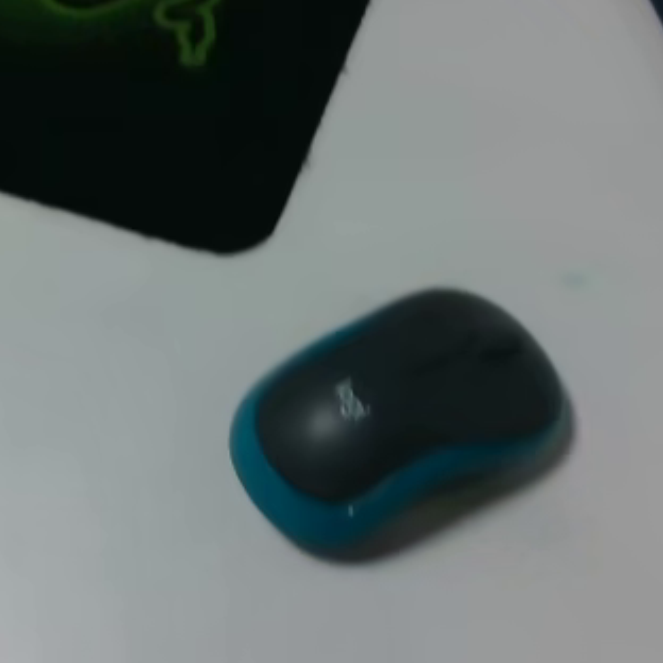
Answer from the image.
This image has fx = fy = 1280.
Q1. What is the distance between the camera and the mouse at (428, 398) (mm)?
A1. 342 mm

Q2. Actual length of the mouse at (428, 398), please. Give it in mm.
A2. 94 mm

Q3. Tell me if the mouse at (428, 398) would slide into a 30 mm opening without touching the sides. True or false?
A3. false

